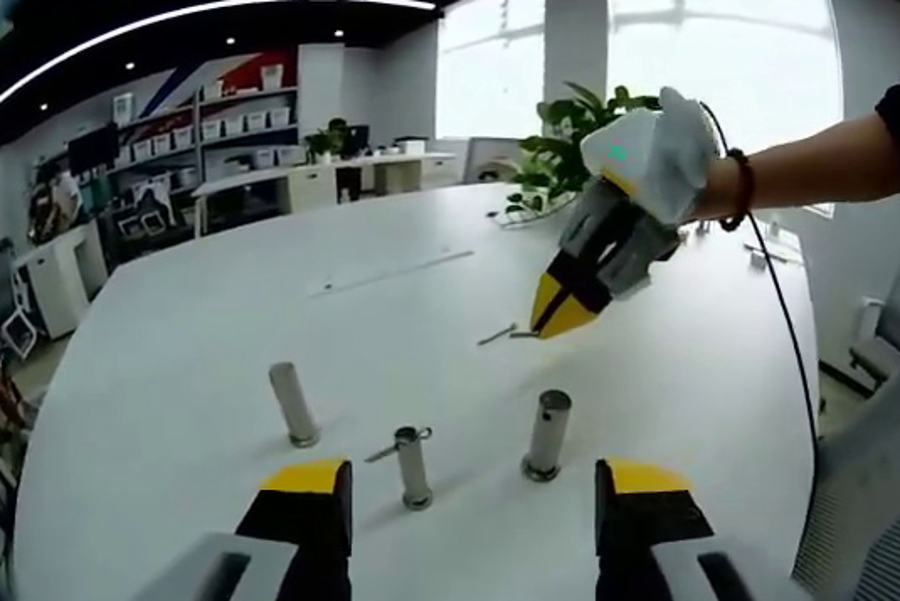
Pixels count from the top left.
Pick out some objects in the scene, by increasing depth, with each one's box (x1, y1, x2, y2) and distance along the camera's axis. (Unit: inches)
- green potted plant: [505, 82, 659, 219]; 31.4 in
- white desk: [192, 153, 454, 237]; 103.4 in
- white cabinet: [286, 167, 336, 214]; 103.6 in
- green potted plant: [304, 118, 348, 163]; 117.4 in
- white storage bin: [173, 126, 193, 150]; 130.0 in
- white storage bin: [202, 120, 222, 141]; 138.6 in
- white storage bin: [261, 64, 283, 91]; 150.5 in
- white storage bin: [246, 111, 267, 131]; 152.8 in
- white storage bin: [254, 146, 278, 168]; 160.6 in
- white storage bin: [267, 108, 291, 128]; 161.1 in

